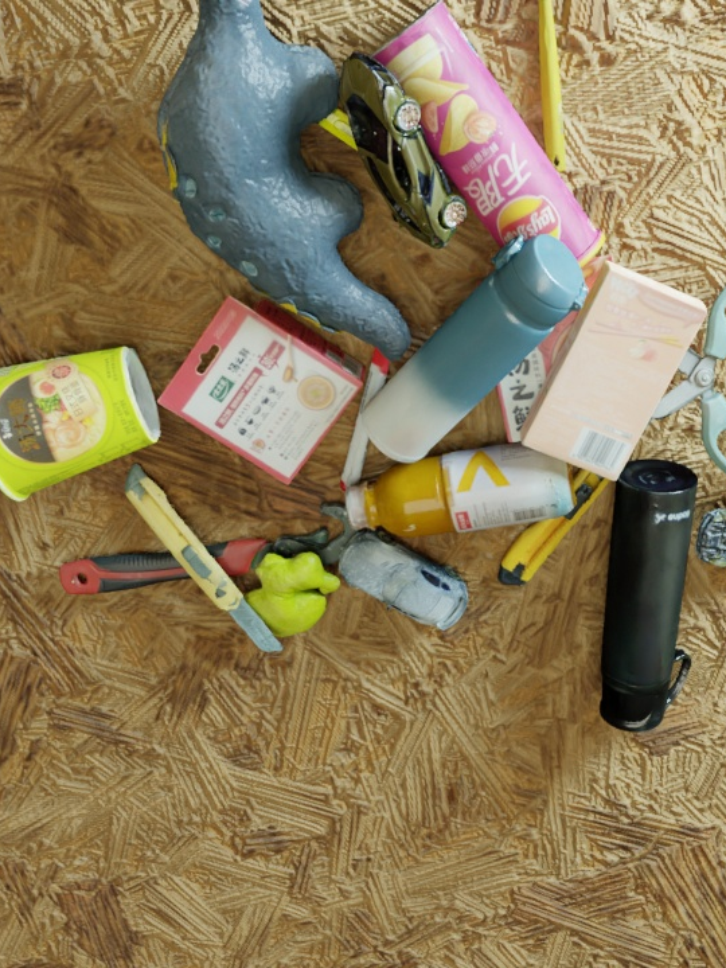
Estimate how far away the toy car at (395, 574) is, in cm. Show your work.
Opposite edges: (343, 550), (465, 611)
Physical span ≈ 11.9 cm
Span in pixels = √((465 - 343)² + (611 - 550)²) = 136 px
Focal length ≈ 1230 px
Depth = focal length × physical span / span in pixels = 1230 × 11.9 / 136 = 107.6 cm
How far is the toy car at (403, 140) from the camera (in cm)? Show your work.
Opposite edges: (352, 53), (443, 247)
Physical span ≈ 15.4 cm
Span in pixels = √((443 - 352)² + (247 - 53)²) = 214 px
Depth = focal length × physical span / span in pixels = 1230 × 15.4 / 214 = 88.5 cm
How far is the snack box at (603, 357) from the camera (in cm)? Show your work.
Opposite edges: (660, 282), (561, 460)
Physical span ≈ 15.8 cm
Span in pixels = √((660 - 561)² + (460 - 282)²) = 204 px
Depth = focal length × physical span / span in pixels = 1230 × 15.8 / 204 = 95.3 cm
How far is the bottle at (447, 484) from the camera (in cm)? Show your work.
Opposite edges: (346, 506), (569, 475)
Physical span ≈ 18.7 cm
Span in pixels = √((569 - 346)² + (506 - 475)²) = 225 px
Depth = focal length × physical span / span in pixels = 1230 × 18.7 / 225 = 102.2 cm
